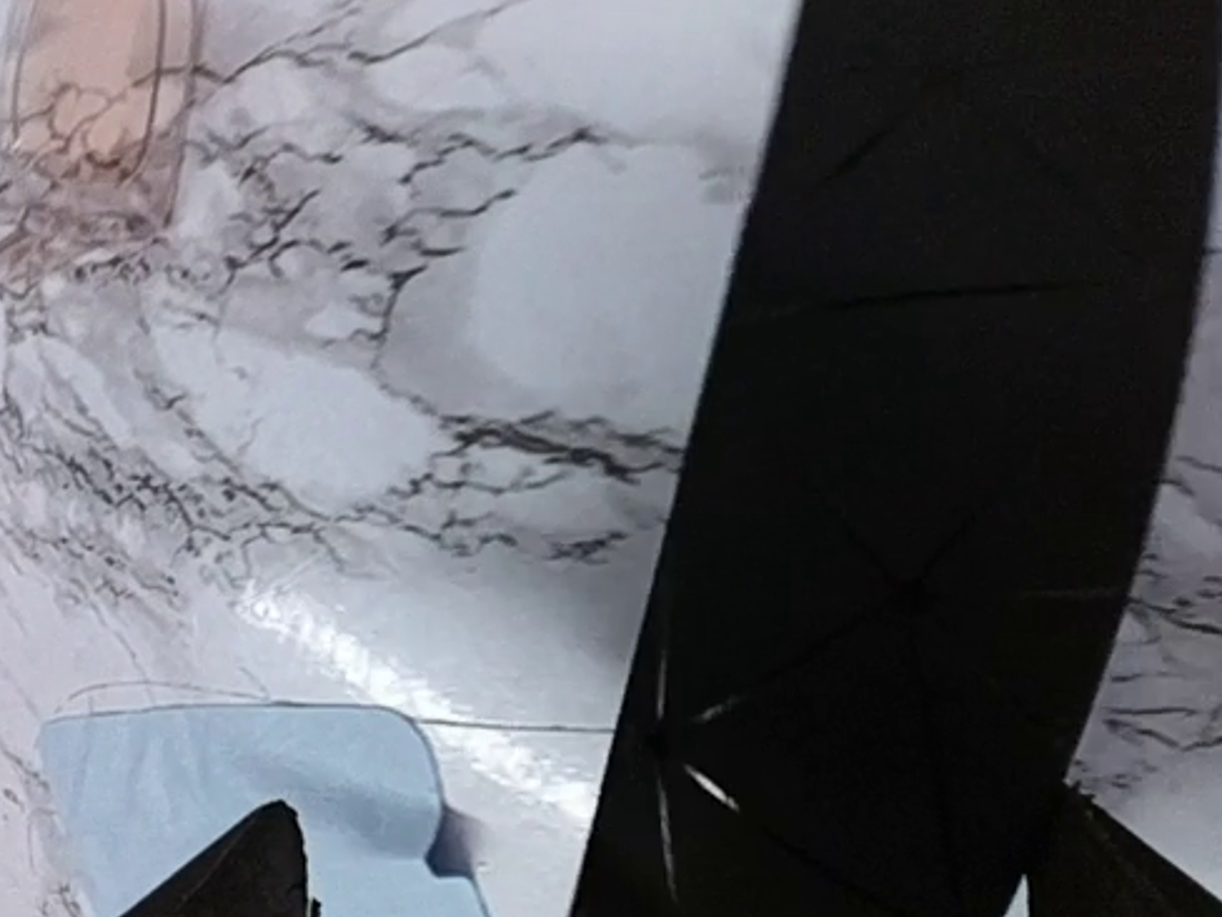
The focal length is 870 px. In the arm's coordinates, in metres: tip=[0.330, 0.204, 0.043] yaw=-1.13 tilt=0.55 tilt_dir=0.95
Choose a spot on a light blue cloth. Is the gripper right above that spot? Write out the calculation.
Light blue cloth: at (148, 785)
Spot straight below the gripper: (723, 780)
Offset right in the picture ≈ -0.136 m
Offset up in the picture ≈ -0.028 m
Picture right, in the arm's axes = (cos(yaw), sin(yaw)) = (cos(-1.13), sin(-1.13)) = (0.427, -0.904)
Picture up, in the arm's axes = (-sin(yaw), cos(yaw)) = (0.904, 0.427)
Move = offset right * picture right + offset up * picture up = -0.136 * (0.427, -0.904) + (-0.028) * (0.904, 0.427) = (-0.083, 0.111) m
New position = tip + move = (0.330, 0.204) + (-0.083, 0.111) = (0.247, 0.315) m
Distance to move = sqrt((-0.083)^2 + 0.111^2) = 0.139 m
Lined up (within 0.02 m)? 0.139 >= 0.02, so no
